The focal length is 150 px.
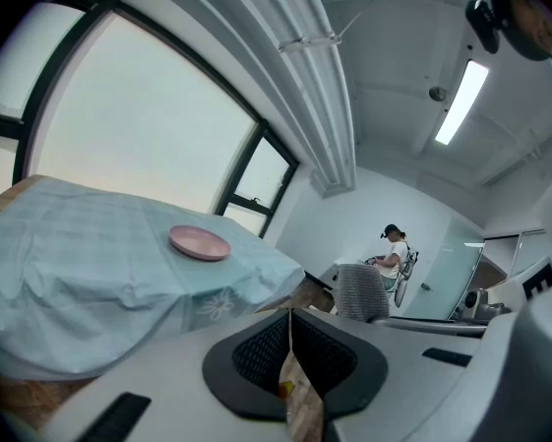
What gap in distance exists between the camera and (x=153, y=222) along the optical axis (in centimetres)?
52.6

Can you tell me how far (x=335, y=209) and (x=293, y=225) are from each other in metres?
0.94

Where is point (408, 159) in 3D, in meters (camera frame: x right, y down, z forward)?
(2.509, -1.247, 2.139)

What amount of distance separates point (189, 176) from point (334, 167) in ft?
6.83

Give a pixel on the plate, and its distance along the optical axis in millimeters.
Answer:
(201, 242), 575 millimeters

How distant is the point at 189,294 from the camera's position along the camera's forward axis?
0.32m

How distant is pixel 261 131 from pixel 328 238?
208.4cm

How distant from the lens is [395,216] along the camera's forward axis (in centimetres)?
215.8

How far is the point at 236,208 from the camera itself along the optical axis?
177.2cm

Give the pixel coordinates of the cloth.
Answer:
[113,267]

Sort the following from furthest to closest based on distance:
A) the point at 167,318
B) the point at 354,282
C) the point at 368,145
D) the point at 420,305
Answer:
the point at 368,145
the point at 420,305
the point at 167,318
the point at 354,282

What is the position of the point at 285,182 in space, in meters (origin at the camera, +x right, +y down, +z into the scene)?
(0.143, -0.580, 2.211)

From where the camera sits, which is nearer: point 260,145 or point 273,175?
point 260,145

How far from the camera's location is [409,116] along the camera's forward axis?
1.47 metres

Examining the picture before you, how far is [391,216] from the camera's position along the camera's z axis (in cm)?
219.4

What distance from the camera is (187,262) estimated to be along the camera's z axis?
1.386ft

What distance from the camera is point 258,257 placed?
0.73 meters

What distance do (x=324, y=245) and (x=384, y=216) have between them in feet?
4.05

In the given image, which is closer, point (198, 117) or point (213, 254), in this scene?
point (213, 254)
